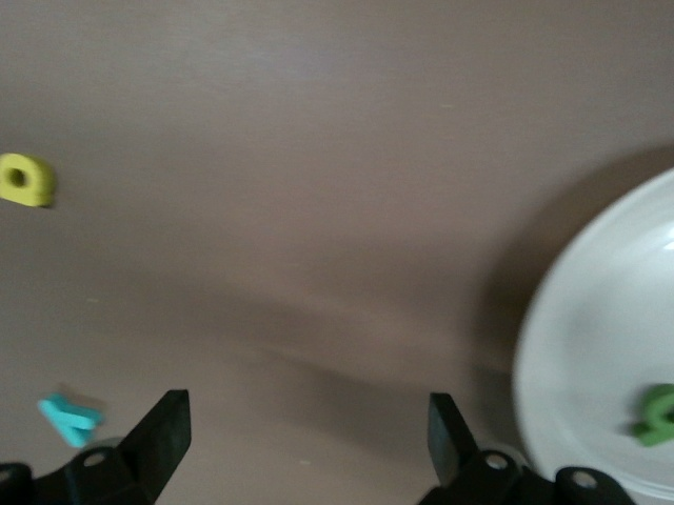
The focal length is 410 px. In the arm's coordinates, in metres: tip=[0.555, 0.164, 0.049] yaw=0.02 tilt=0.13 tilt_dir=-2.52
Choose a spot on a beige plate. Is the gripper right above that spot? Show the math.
Beige plate: pixel (591, 358)
Spot straight below the gripper: (329, 347)
Gap right in the picture ≈ 0.129 m
Gap up in the picture ≈ 0.000 m
Picture right, in the arm's axes = (cos(yaw), sin(yaw)) = (cos(0.02), sin(0.02)) = (1.000, 0.020)
Picture up, in the arm's axes = (-sin(yaw), cos(yaw)) = (-0.020, 1.000)
Move = gap right × picture right + gap up × picture up = 0.129 × (1.000, 0.020) + 0.000 × (-0.020, 1.000) = (0.129, 0.003) m
New position = tip + move = (0.555, 0.164) + (0.129, 0.003) = (0.684, 0.167) m
Distance to move = √(0.129² + 0.003²) = 0.129 m
Lined up (within 0.02 m)? 0.129 ≥ 0.02, so no
